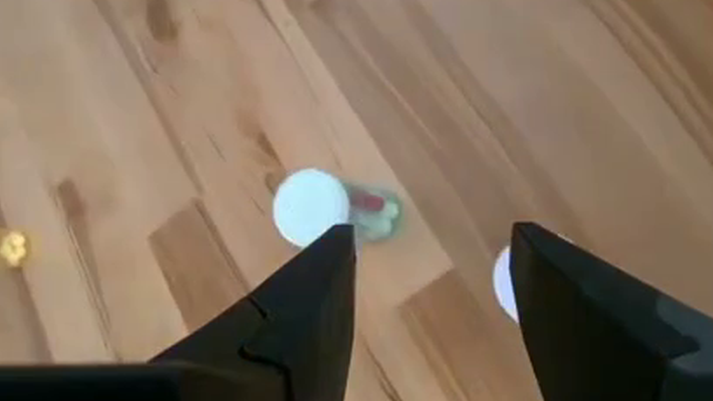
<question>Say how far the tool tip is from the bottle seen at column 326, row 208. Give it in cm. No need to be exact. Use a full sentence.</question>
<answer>From the end effector fingertips to the bottle seen at column 326, row 208 it is 9 cm.</answer>
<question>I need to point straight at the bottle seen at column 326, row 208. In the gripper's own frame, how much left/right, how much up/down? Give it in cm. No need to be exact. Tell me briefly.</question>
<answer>Shift 3 cm to the left and 3 cm down.</answer>
